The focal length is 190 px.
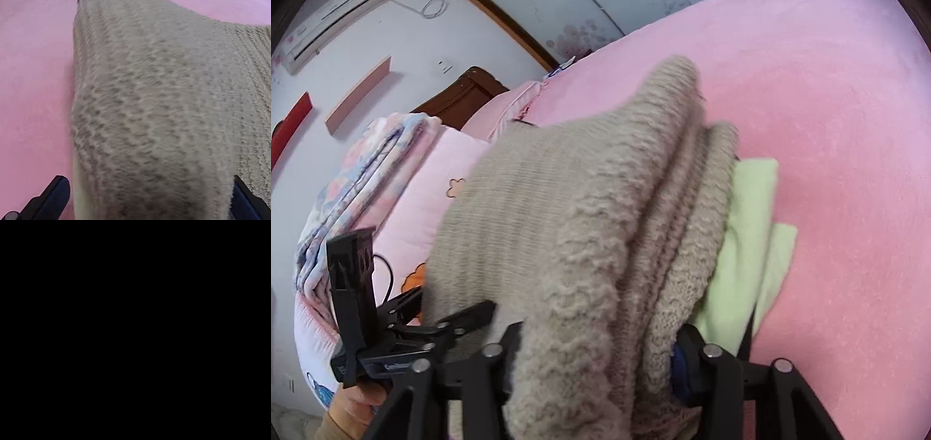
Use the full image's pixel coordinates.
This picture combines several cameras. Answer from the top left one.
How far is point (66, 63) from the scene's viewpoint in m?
0.28

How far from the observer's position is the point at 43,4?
49.1cm

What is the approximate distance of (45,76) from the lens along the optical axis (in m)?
0.27

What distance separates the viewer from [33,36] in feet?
1.16

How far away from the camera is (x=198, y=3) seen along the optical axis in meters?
0.46

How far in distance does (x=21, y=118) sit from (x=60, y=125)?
65 millimetres

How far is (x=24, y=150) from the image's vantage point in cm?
19.0

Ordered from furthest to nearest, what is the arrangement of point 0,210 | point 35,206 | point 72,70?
point 72,70
point 0,210
point 35,206

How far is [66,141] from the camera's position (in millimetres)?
198

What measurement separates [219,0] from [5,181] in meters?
0.70

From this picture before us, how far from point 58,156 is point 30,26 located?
386 millimetres

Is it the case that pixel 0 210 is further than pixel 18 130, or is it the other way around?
pixel 18 130

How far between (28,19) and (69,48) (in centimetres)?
26.6

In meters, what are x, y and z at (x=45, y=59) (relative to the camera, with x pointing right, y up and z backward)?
(-0.158, 0.092, -0.295)

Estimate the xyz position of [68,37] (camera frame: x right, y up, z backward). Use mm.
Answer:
(-136, 148, -339)

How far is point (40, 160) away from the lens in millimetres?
183
